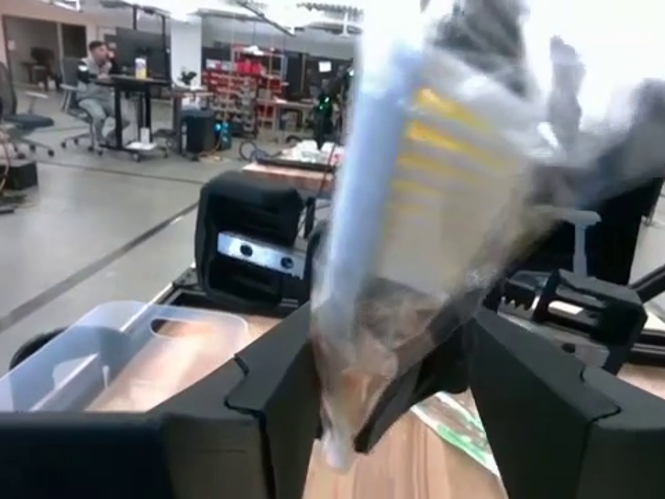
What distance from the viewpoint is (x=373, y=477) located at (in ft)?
1.18

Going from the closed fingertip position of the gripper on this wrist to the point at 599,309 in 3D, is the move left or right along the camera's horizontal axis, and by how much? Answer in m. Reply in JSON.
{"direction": "right", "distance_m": 0.091}

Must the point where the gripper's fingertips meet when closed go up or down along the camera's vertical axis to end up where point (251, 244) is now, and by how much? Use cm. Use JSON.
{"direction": "up", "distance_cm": 2.2}

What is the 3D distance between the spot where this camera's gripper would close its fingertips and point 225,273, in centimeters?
12.7

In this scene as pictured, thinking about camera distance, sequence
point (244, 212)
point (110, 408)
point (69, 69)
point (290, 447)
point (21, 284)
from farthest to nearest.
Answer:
point (69, 69) → point (21, 284) → point (110, 408) → point (244, 212) → point (290, 447)

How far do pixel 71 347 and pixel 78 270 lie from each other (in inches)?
104.39

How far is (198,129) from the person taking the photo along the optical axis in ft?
18.39

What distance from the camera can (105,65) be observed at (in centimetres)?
519.2

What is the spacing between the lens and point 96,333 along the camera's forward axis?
0.43 metres

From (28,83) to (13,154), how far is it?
1124 millimetres

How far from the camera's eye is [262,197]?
19.9cm

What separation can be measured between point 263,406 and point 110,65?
6087 millimetres

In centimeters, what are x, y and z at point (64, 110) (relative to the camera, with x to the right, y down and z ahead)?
(-309.2, -161.1, 532.8)

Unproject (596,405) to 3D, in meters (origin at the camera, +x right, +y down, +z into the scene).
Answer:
(0.036, 0.021, 0.058)

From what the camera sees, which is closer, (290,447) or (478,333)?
(290,447)

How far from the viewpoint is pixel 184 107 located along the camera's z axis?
18.054 ft

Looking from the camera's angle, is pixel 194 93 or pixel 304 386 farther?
pixel 194 93

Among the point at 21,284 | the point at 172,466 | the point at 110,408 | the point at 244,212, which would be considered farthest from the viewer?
the point at 21,284

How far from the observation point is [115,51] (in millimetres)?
5173

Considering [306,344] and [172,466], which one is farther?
[306,344]

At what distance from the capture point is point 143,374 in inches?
17.79

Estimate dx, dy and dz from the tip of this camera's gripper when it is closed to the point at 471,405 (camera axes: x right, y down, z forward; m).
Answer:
(0.128, 0.141, 0.343)

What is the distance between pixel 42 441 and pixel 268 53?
5852 mm

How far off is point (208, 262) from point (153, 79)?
584.1cm

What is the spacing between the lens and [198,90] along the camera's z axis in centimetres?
544.6

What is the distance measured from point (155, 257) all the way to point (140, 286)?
445mm

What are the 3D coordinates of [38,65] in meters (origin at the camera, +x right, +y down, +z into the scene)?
(-3.232, -2.021, 5.082)
